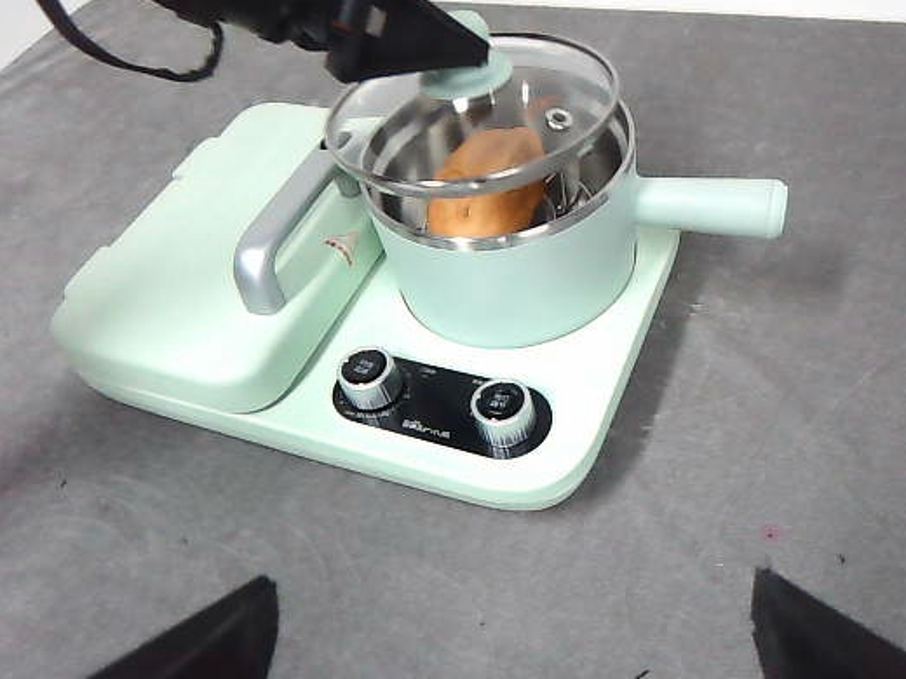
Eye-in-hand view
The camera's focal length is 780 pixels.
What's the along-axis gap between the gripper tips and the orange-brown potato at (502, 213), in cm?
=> That'd be 33.5 cm.
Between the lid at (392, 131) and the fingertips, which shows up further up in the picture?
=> In the picture, the lid at (392, 131) appears further up.
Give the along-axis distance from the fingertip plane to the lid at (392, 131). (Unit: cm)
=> 36.7 cm from the fingertips.
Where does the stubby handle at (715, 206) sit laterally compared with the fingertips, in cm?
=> Probably 10.8 cm to the right.
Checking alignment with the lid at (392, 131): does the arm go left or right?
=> Left.
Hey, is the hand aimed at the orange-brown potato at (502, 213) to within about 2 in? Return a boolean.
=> true
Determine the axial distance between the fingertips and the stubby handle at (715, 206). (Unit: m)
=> About 0.330 m along the axis.
